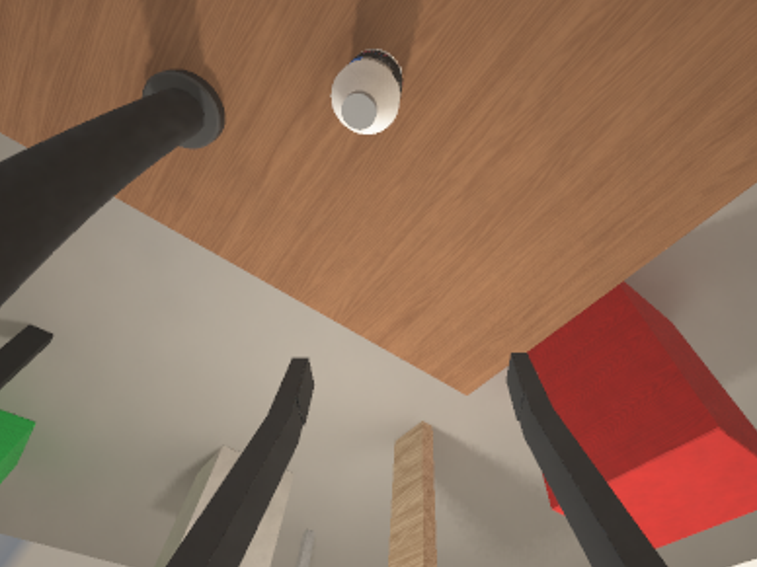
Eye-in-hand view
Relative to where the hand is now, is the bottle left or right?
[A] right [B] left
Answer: B
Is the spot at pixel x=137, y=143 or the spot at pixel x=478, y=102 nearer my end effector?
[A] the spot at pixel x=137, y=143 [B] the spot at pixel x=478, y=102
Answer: A
